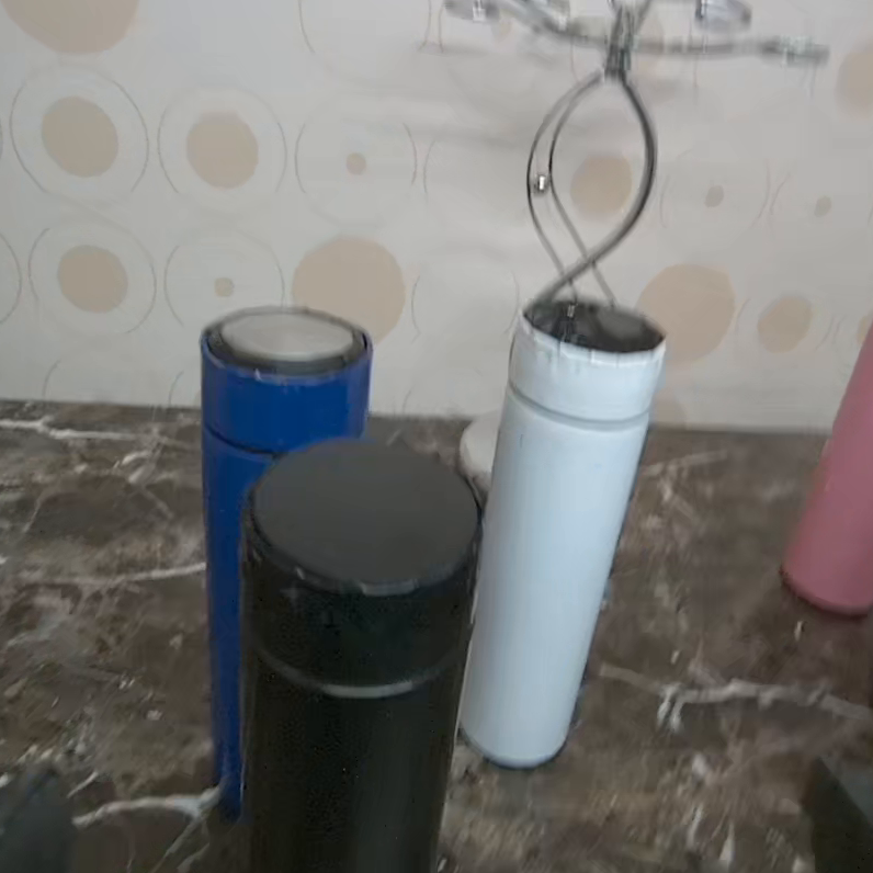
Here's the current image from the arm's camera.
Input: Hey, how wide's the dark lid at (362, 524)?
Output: ~53 millimeters
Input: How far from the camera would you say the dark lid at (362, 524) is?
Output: ~180 millimeters
